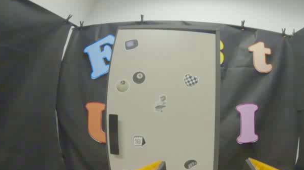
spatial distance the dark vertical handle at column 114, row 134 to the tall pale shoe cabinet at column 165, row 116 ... 7.7 inches
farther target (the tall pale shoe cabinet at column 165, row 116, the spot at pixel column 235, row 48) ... the spot at pixel column 235, row 48
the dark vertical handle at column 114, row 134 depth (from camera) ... 21.7 inches
